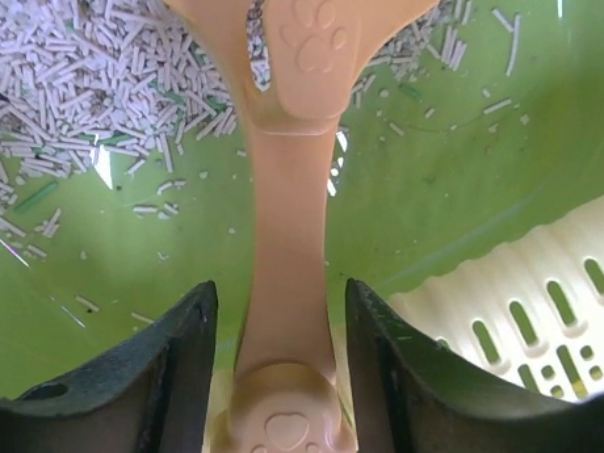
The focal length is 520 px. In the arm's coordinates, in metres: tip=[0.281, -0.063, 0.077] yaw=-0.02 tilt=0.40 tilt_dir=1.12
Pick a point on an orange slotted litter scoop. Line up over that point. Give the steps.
Orange slotted litter scoop: at (282, 435)
Going straight down, the gripper lands at: (278, 293)
Offset right in the picture: about -0.007 m
Offset up in the picture: about -0.003 m
Picture right, in the arm's axes = (cos(yaw), sin(yaw)) = (cos(-0.02), sin(-0.02)) = (1.000, -0.020)
Picture up, in the arm's axes = (-sin(yaw), cos(yaw)) = (0.020, 1.000)
Move = offset right * picture right + offset up * picture up = -0.007 * (1.000, -0.020) + (-0.003) * (0.020, 1.000) = (-0.007, -0.003) m
Target = tip + move = (0.281, -0.063) + (-0.007, -0.003) = (0.274, -0.066) m
Length of the move = sqrt((-0.007)^2 + (-0.003)^2) = 0.008 m
Already lined up (within 0.02 m)? 0.008 < 0.02, so yes
